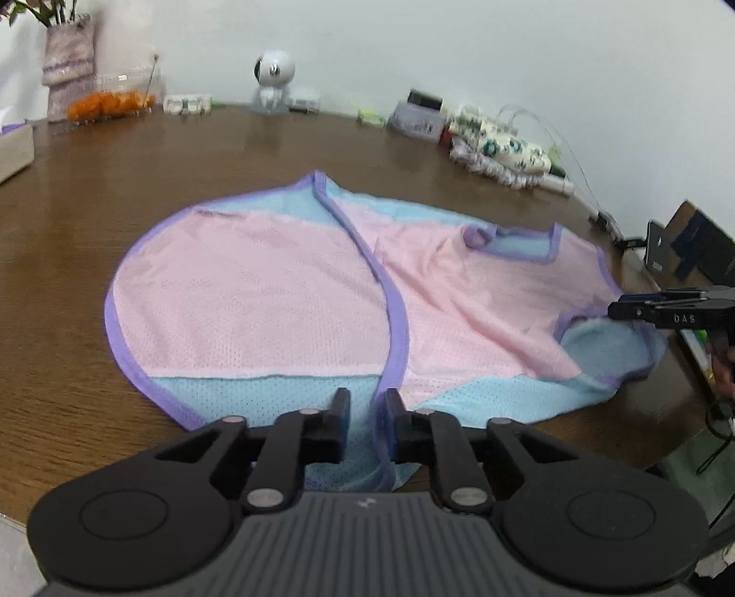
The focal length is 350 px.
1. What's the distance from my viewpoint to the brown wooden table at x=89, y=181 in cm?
roughly 29.0 centimetres
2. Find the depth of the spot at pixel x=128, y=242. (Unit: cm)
roughly 23.2 centimetres
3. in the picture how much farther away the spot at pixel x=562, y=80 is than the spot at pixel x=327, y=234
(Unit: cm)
roughly 38.6 centimetres
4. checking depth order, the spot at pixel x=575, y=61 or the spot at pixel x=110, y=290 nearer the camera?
the spot at pixel x=110, y=290
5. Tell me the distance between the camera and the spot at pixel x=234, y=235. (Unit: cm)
roughly 26.9 centimetres
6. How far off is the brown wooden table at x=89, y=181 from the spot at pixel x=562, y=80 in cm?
roughly 102.8 centimetres
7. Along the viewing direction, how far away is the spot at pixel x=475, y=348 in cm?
roughly 23.4 centimetres
